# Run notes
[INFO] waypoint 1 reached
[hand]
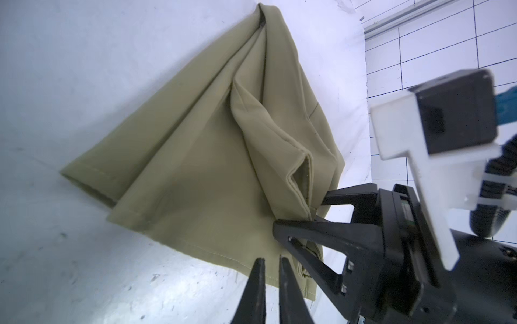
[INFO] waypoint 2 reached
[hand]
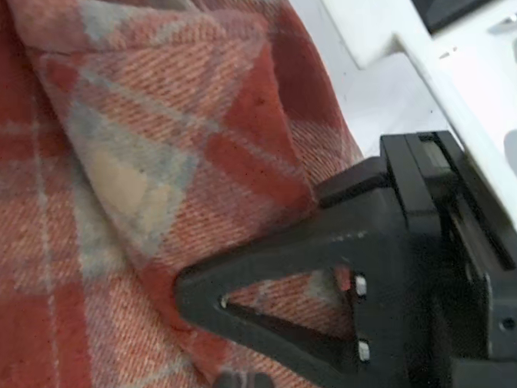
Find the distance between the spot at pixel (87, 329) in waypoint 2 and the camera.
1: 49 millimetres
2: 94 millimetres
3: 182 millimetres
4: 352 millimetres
3: 182 millimetres
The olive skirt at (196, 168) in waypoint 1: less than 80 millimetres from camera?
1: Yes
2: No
2: No
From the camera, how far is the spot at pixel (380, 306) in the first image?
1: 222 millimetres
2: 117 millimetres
2: 117 millimetres
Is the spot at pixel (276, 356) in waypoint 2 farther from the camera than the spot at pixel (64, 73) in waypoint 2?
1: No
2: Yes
2: Yes
